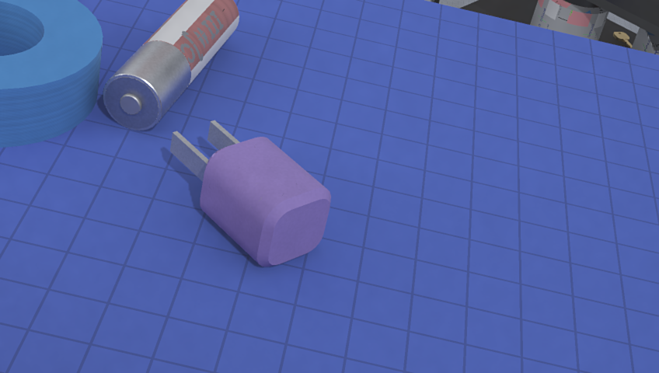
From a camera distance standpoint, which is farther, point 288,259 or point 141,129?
point 141,129

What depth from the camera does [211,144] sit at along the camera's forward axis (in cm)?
33.9

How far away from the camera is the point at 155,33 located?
0.353 metres

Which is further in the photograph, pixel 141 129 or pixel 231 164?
pixel 141 129

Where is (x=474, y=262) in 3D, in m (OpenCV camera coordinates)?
(0.040, 0.021, 0.318)

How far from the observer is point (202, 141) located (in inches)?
13.36

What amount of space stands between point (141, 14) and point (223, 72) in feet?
0.137

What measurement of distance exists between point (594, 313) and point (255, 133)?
112 millimetres

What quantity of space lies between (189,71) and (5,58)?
0.178ft

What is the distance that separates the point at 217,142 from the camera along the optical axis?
323 millimetres

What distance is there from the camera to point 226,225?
30.0cm

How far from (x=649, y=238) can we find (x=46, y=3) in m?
0.192

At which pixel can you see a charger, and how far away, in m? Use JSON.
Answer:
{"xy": [257, 195], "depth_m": 0.290}

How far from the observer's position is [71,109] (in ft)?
1.073

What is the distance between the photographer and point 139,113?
0.333 m

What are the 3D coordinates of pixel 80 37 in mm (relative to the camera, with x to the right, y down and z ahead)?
(-72, -43, 336)

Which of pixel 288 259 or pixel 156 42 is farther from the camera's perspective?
pixel 156 42

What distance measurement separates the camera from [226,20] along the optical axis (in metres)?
0.372
